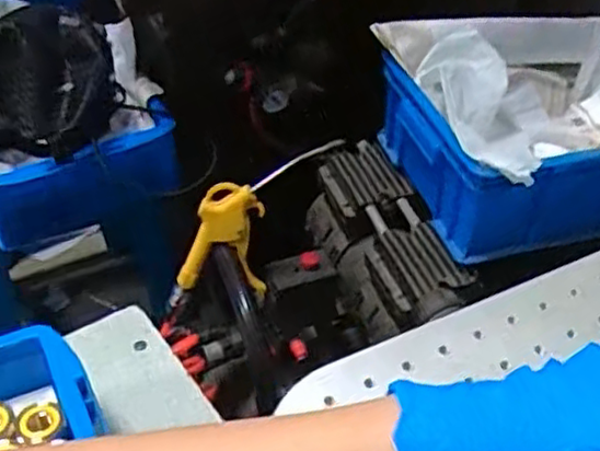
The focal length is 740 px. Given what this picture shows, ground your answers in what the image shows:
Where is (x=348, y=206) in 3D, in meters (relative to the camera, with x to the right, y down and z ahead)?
(0.058, -0.023, 0.868)

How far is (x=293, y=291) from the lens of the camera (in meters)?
0.856

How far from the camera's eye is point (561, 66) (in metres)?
0.941

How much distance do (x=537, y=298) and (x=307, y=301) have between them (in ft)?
1.451

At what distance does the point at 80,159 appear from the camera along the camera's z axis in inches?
33.41

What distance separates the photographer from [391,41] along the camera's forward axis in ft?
2.783

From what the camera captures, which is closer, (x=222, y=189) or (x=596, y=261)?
(x=596, y=261)

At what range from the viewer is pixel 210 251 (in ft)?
2.614

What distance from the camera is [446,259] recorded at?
81.2 cm

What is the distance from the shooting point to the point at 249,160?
0.977m

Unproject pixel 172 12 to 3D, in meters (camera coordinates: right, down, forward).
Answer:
(-0.151, -0.252, 0.881)

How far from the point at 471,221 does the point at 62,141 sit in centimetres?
47.8

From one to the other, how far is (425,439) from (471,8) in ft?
2.422

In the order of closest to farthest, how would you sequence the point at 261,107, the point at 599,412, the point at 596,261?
the point at 599,412
the point at 596,261
the point at 261,107

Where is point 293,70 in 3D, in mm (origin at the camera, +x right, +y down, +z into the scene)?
(-7, -195, 926)

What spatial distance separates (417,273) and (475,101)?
20.1 cm

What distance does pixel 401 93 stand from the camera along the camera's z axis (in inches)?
32.23

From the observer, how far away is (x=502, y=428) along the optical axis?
29.9 centimetres

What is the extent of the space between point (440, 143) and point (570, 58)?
11.62 inches

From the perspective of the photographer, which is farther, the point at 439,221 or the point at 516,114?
the point at 516,114

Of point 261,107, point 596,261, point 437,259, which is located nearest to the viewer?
point 596,261

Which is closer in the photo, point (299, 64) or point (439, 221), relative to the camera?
point (439, 221)

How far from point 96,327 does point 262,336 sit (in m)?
0.189
